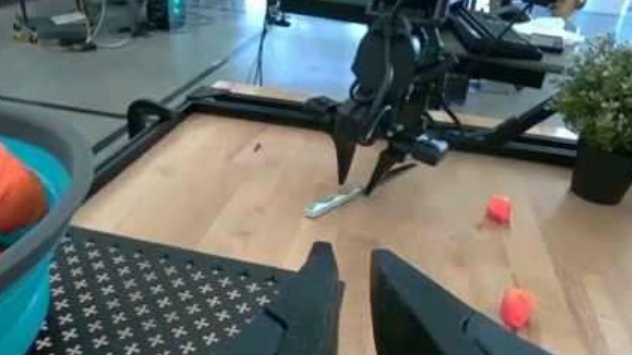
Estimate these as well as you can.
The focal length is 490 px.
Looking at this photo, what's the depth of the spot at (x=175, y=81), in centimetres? 360.5 cm
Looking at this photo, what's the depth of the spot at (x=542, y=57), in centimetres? 108.8 cm
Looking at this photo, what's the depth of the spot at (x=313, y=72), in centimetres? 370.7 cm
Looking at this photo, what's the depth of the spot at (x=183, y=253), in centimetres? 28.1 cm
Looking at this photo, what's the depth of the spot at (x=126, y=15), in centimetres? 491.3 cm
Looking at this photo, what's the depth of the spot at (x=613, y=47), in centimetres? 59.7 cm
